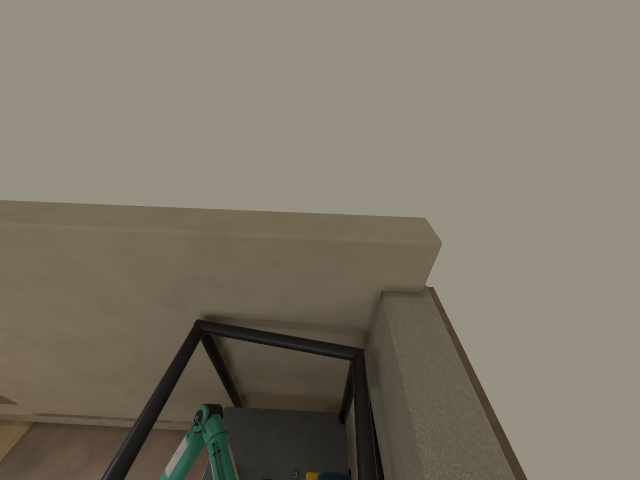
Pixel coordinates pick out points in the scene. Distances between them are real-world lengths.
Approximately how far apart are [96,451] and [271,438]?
188.7cm

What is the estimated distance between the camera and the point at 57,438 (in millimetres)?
1999

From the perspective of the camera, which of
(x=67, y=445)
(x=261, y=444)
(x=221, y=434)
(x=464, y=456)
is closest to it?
(x=464, y=456)

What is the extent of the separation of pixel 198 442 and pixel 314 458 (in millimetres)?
632

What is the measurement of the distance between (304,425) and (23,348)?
169.9cm

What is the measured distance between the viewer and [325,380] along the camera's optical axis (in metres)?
1.412

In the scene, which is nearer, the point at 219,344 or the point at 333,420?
the point at 219,344

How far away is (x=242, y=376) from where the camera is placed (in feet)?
4.670

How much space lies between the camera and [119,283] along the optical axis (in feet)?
3.134

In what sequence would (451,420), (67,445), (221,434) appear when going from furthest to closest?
(67,445), (221,434), (451,420)

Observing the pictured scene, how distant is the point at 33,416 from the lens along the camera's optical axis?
199.7 centimetres

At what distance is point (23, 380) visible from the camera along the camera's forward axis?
1.592 metres

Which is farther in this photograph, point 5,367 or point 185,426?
point 185,426

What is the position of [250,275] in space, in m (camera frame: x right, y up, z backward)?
(-0.275, -0.141, -0.898)

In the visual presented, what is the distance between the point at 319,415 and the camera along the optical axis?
137.9 centimetres

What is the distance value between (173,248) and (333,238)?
1.926 feet

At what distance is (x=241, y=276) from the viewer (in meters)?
0.903

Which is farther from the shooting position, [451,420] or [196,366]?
[196,366]

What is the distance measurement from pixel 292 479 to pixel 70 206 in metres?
1.626

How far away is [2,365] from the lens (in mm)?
1463

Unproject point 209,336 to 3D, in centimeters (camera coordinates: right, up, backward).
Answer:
(-51.6, -45.0, -105.8)

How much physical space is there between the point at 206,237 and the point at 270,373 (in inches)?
40.07

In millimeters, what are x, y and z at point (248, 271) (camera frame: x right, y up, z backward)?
(-279, -123, -885)
